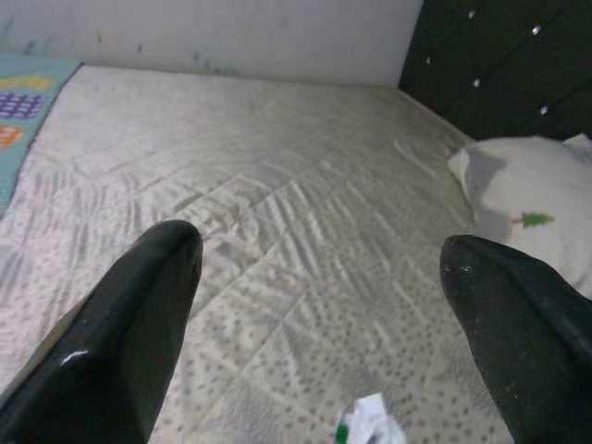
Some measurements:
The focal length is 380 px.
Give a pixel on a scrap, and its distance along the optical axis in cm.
(371, 425), 38.0 centimeters
